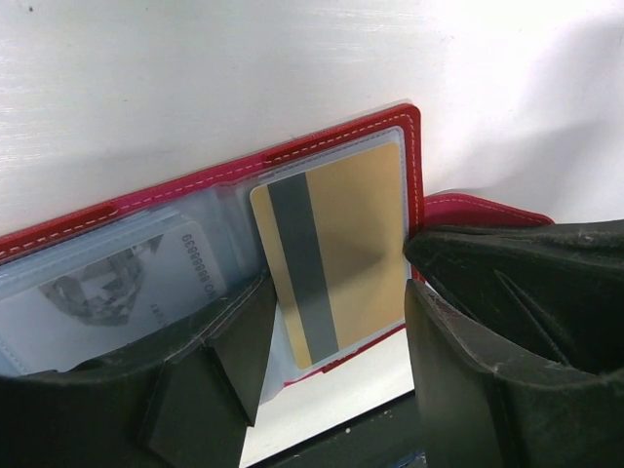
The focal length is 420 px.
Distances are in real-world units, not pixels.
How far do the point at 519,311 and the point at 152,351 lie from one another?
0.118 meters

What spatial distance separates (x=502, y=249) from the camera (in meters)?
0.141

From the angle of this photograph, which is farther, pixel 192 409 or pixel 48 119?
pixel 48 119

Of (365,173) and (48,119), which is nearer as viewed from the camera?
(48,119)

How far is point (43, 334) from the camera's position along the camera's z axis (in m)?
0.128

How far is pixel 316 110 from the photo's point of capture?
13.2 cm

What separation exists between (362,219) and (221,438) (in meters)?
0.088

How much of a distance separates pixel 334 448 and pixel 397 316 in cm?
9.2

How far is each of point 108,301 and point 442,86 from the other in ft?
0.426

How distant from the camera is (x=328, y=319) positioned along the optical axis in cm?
17.2

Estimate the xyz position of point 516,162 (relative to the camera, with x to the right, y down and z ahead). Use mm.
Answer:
(92, -32, 183)

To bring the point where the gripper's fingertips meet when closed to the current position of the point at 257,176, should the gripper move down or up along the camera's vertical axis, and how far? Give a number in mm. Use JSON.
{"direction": "up", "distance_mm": 36}

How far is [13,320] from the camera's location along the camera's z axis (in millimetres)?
123

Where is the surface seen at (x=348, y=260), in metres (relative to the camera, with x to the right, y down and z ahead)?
(0.014, 0.010, 0.162)

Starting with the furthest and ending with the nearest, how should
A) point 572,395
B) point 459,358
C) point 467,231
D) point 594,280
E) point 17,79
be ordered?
1. point 467,231
2. point 594,280
3. point 17,79
4. point 459,358
5. point 572,395

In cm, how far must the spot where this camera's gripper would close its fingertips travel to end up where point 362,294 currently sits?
2.8

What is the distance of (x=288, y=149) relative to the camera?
0.436 ft

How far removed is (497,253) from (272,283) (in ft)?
0.260

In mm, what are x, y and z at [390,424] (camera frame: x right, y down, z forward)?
(46, 112, 242)

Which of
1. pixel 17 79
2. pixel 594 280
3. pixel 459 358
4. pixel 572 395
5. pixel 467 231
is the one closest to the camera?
pixel 572 395

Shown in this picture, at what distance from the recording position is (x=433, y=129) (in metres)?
0.155

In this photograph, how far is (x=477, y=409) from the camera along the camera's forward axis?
0.197 ft

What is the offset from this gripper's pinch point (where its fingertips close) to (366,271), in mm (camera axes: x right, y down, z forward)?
(13, -3, 19)

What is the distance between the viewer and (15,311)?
0.122 metres

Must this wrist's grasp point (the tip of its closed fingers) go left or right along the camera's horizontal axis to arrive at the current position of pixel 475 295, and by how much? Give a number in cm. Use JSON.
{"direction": "right", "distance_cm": 5.2}

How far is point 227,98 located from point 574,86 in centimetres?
15.2

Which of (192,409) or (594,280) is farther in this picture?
(594,280)
